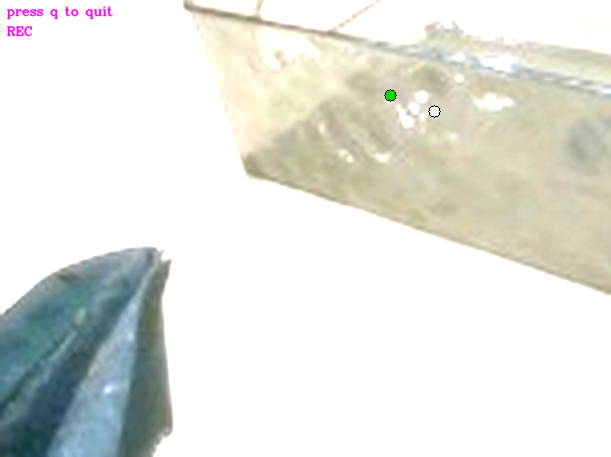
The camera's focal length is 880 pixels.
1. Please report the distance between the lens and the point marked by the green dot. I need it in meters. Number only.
0.280
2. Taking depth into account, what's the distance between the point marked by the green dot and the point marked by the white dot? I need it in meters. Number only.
0.017
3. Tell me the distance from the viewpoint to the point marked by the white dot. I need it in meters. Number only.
0.270
